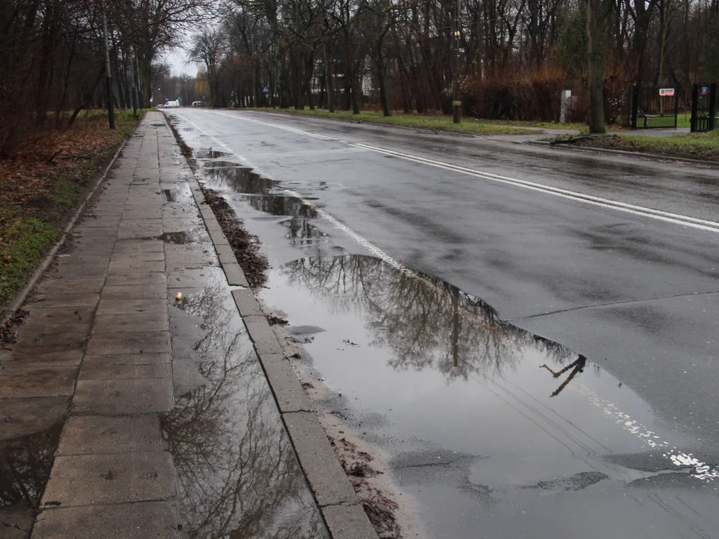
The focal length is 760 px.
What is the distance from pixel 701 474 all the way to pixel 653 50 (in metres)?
65.8

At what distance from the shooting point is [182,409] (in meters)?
4.64

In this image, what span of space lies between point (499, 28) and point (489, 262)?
2034 inches

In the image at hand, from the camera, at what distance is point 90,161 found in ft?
63.2

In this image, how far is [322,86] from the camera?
76246mm

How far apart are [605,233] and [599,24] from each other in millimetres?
18986

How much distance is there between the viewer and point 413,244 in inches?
362

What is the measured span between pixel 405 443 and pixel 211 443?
3.57ft

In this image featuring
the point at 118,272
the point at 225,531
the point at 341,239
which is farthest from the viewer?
the point at 341,239

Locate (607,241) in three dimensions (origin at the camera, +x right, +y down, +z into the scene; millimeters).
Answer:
(2904, -329, 8820)

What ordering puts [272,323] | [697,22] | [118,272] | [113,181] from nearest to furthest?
[272,323] < [118,272] < [113,181] < [697,22]

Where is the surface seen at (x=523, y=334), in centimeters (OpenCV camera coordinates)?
(128, 51, 591)

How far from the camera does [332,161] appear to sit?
19902 mm

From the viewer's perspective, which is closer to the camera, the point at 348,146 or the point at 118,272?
the point at 118,272

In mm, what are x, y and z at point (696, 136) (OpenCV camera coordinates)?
(10617, -4192, 23745)

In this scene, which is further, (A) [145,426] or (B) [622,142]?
(B) [622,142]

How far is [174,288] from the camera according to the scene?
7428 mm

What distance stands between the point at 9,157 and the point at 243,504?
1691cm

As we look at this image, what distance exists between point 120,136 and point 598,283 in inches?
1062

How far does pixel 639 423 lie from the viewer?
4.38m

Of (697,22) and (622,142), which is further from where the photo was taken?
(697,22)

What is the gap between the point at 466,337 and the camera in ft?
19.6

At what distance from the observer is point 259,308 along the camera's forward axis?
6.75 metres
